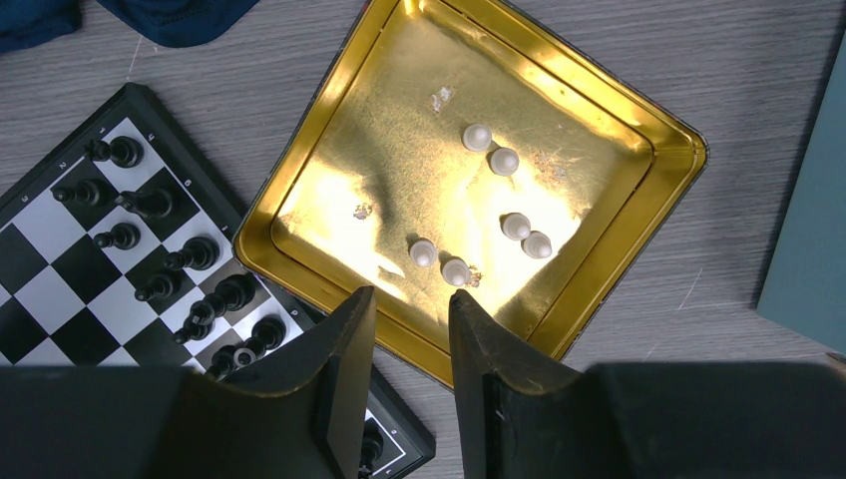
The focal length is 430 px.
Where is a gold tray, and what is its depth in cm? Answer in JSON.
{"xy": [448, 64], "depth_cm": 23.9}
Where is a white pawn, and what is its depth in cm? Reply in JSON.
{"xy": [477, 139], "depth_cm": 24.1}
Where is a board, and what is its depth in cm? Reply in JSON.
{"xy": [78, 321], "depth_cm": 25.8}
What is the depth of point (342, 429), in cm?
8.4
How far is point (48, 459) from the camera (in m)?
0.029
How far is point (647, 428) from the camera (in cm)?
3.1
